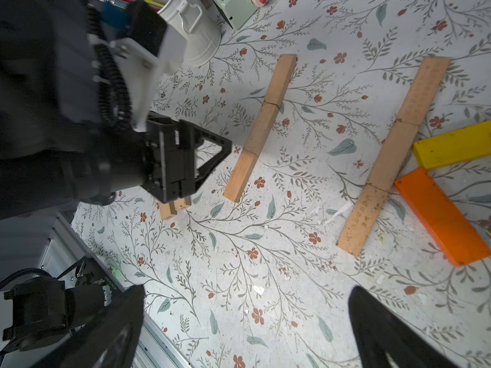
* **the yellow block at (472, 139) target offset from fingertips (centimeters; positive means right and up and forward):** 21.8, 3.1, 13.6
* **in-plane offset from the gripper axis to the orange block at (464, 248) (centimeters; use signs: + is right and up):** 19.8, -4.9
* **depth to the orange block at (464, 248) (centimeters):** 18.9
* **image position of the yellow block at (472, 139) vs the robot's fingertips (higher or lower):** higher
